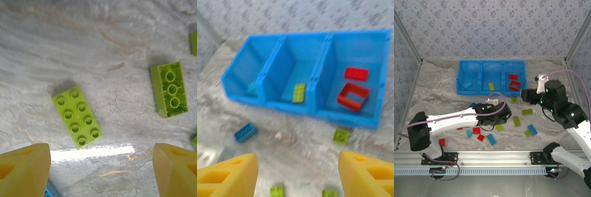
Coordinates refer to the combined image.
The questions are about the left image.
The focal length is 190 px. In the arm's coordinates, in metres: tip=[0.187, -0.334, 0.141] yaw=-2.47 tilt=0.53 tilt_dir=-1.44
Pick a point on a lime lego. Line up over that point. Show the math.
Lime lego: at (77, 116)
Spot straight below the gripper: (72, 117)
Gap right in the image: about 0.006 m
Gap up in the image: about 0.001 m
Image right, in the arm's axes = (cos(yaw), sin(yaw)) = (cos(-2.47), sin(-2.47)) = (-0.783, -0.622)
Image up, in the arm's axes = (-sin(yaw), cos(yaw)) = (0.622, -0.783)
Move = gap right * image right + gap up * image up = 0.006 * (-0.783, -0.622) + 0.001 * (0.622, -0.783) = (-0.004, -0.005) m
Target = tip + move = (0.187, -0.334) + (-0.004, -0.005) = (0.183, -0.339) m
Length of the move = sqrt((-0.004)^2 + (-0.005)^2) = 0.006 m
Lined up before moving (within 0.02 m)? 0.006 < 0.02, so yes
